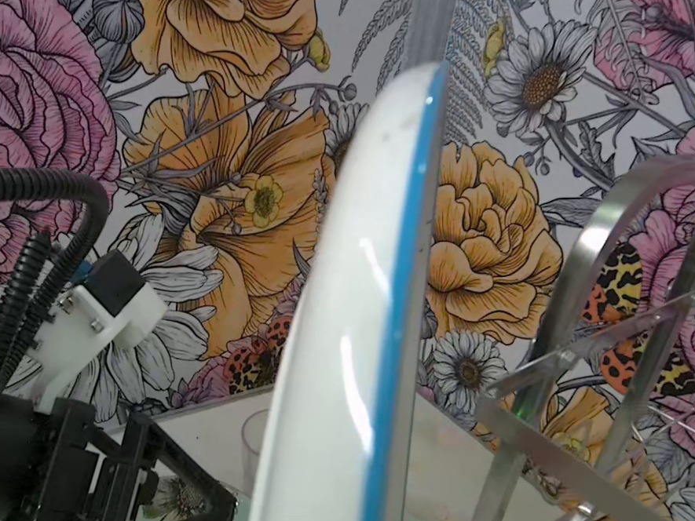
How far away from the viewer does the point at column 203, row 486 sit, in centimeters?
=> approx. 25.2cm
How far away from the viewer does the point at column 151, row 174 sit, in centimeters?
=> approx. 60.5cm
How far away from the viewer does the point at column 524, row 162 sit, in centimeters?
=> approx. 70.8cm
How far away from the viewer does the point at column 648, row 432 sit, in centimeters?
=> approx. 61.3cm
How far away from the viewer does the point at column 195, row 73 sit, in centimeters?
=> approx. 59.9cm
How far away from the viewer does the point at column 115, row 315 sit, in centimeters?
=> approx. 27.1cm
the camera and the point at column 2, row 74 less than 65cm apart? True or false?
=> true
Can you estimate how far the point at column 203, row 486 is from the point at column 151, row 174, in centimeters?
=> approx. 43.6cm
